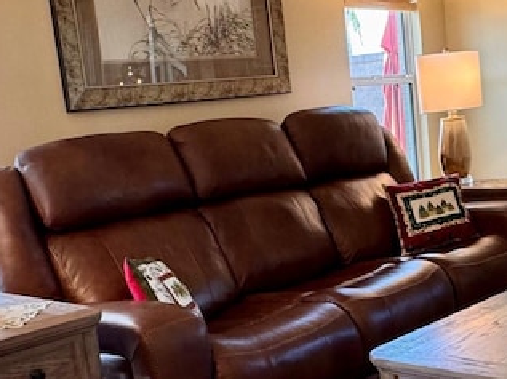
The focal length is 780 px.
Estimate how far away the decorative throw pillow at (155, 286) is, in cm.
237.5
